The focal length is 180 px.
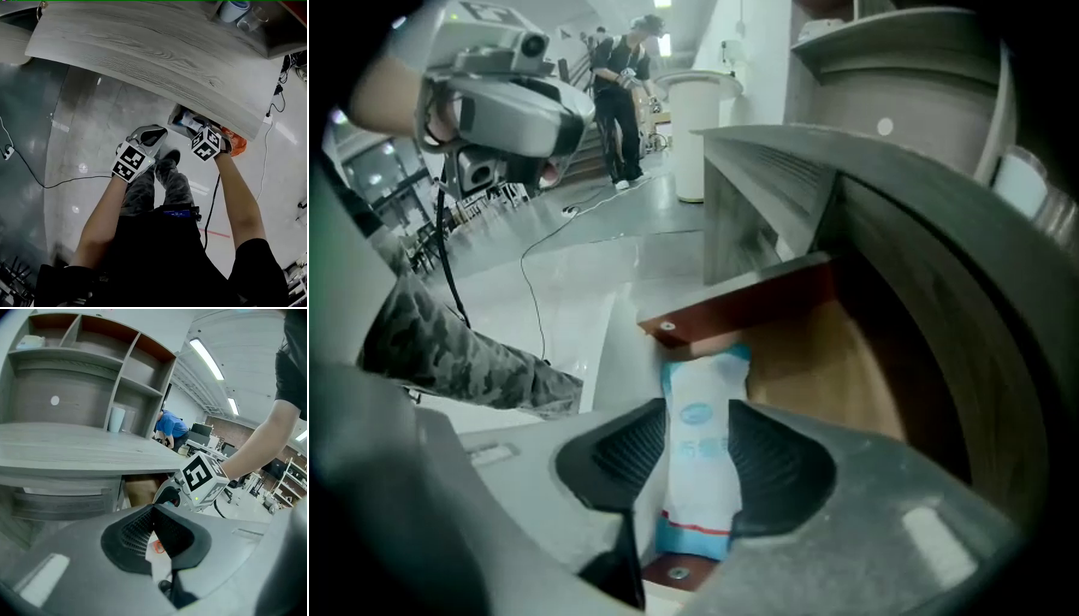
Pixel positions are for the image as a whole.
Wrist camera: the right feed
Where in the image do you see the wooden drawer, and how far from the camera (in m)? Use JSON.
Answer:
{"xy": [837, 360], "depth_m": 0.120}

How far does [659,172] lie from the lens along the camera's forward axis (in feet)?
5.519

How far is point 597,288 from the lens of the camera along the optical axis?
101.4cm

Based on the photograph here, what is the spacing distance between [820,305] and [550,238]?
1344mm

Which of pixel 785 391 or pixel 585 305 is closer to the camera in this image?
pixel 785 391

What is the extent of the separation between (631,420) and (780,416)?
67 mm

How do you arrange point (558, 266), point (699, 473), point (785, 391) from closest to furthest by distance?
point (699, 473)
point (785, 391)
point (558, 266)

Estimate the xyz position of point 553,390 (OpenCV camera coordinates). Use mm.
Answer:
(-363, 204, 361)

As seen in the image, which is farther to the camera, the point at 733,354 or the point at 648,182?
the point at 648,182

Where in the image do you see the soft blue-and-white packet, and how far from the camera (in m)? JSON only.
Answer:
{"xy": [706, 370], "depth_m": 0.134}

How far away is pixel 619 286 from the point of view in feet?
3.317

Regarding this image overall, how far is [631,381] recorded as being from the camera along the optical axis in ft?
0.422

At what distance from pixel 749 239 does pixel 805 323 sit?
72.0 centimetres

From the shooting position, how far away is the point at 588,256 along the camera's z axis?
86.4cm

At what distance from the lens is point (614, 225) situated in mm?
905

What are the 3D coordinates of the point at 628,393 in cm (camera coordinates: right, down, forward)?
(-5.1, 6.2, 12.1)

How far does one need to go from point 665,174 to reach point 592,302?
5.187 feet

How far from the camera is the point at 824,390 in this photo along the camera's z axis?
0.114 m

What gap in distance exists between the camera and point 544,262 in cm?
84.6
